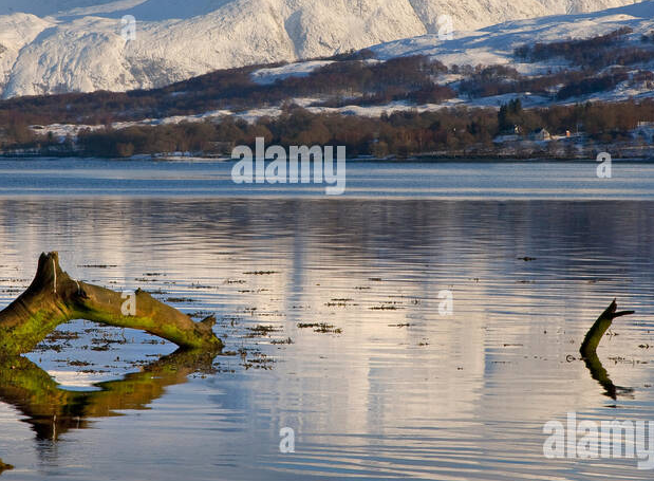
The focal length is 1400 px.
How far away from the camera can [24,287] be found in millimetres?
53427

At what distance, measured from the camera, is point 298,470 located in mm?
23427

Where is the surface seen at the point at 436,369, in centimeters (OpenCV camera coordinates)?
(266, 313, 3412)

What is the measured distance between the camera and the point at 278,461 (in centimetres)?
2409

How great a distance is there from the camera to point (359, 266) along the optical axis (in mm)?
64849

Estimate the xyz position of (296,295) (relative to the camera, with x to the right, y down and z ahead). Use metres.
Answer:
(-1.15, 2.06, 52.38)

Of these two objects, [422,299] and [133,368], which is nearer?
[133,368]

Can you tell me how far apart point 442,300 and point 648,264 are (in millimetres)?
19730

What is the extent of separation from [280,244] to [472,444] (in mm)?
53850

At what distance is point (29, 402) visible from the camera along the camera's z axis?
29.3m

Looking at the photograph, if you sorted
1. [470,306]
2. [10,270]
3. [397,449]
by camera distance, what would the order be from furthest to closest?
[10,270] → [470,306] → [397,449]

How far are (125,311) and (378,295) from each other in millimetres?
20261

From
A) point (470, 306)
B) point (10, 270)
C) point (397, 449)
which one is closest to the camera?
point (397, 449)

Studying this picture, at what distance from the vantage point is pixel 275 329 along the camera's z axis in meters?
42.2

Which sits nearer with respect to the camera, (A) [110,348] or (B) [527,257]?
(A) [110,348]

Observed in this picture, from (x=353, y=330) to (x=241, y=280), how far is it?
16090mm

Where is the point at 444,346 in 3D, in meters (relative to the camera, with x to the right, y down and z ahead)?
(3.19, 2.87, 38.22)

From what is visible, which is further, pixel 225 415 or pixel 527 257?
pixel 527 257

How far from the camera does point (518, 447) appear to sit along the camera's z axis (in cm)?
2535

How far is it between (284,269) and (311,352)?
86.0ft

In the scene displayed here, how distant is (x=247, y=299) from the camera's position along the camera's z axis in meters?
50.6

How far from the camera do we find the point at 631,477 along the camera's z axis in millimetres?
22999

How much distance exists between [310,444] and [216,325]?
17.9 m
